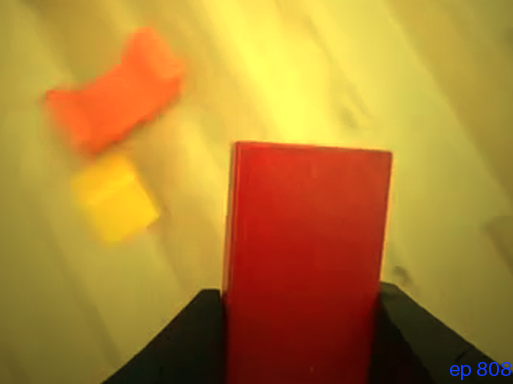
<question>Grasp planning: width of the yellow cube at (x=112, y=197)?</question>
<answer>3.5 cm.</answer>
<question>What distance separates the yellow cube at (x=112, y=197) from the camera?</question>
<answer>24.9 cm.</answer>
